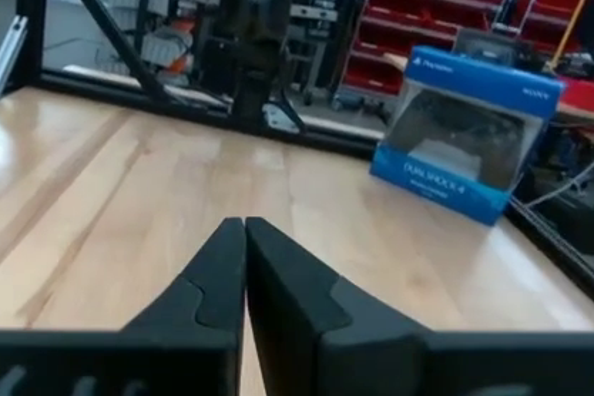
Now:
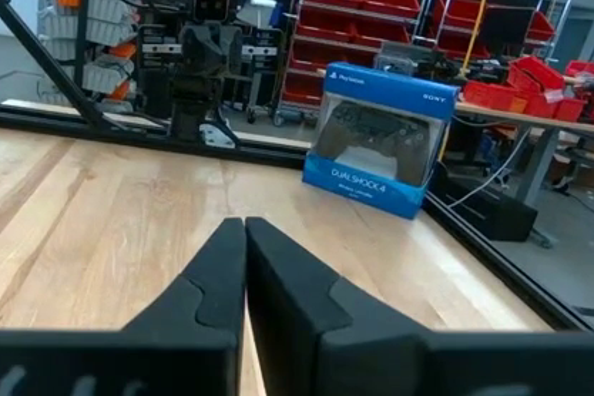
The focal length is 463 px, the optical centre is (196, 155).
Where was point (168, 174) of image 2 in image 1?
[228, 155]
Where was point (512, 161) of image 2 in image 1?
out of view
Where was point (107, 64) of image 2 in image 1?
[167, 36]
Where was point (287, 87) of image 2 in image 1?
[348, 70]
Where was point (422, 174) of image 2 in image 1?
[510, 177]
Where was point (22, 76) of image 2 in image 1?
[83, 43]
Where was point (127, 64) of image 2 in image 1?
[186, 37]
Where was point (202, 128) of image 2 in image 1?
[266, 109]
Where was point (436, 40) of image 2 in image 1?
[519, 30]
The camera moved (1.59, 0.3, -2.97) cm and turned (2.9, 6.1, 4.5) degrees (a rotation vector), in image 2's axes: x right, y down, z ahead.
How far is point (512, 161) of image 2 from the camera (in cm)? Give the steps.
Match in image 1: out of view, so can't triangulate
Depth ≈ 305.0 cm
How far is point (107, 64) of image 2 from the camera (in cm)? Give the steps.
Match in image 1: (167, 36)
Lens distortion: small
Corrected for the turn = (167, 36) rotated by (-2.9, -6.1, -4.5) degrees = (109, 64)
Shift in x = 109 − 107 = 2 px, too small to triangulate
Depth ≈ 272.7 cm
